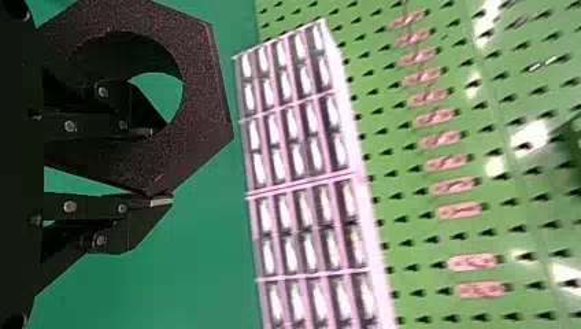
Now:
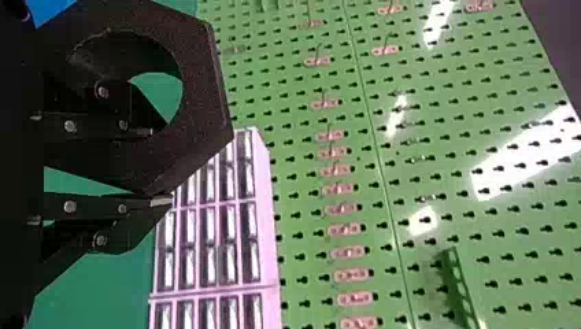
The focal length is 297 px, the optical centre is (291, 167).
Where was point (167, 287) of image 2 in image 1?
[261, 184]
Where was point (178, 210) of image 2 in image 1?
[260, 115]
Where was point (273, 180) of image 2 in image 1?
[348, 80]
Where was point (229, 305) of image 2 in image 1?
[320, 192]
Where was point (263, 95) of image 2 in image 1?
out of view
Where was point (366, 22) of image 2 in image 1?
out of view
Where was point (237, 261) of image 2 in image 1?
[323, 152]
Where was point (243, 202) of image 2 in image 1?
[321, 96]
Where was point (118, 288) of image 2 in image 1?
[219, 182]
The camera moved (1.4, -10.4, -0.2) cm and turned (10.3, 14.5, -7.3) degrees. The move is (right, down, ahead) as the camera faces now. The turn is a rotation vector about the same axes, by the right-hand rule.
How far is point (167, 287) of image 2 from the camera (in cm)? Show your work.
Same point in image 1: (261, 184)
Lens distortion: small
Corrected for the turn = (261, 184) rotated by (-10.3, -14.5, 7.3) degrees = (174, 232)
Shift in y = 232 - 287 = -55 px
Pixels from centre = 232 - 167 = 65 px
Depth = (focal length * move down - pixels from centre * move ahead) / shift = (297 * (-10.4) - 65 * (-0.2)) / (-55) = (-3088.8 - (-13)) / (-55) = -3075.8 / (-55) = 55.9 cm
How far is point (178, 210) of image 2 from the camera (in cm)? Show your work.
Same point in image 1: (260, 115)
Lens distortion: small
Corrected for the turn = (260, 115) rotated by (-10.3, -14.5, 7.3) degrees = (185, 159)
Shift in y = 159 - 210 = -51 px
Pixels from centre = 159 - 167 = -8 px
Depth = (focal length * move down - pixels from centre * move ahead) / shift = (297 * (-10.4) - (-8) * (-0.2)) / (-51) = (-3088.8 - 1.6) / (-51) = -3090.4 / (-51) = 60.6 cm
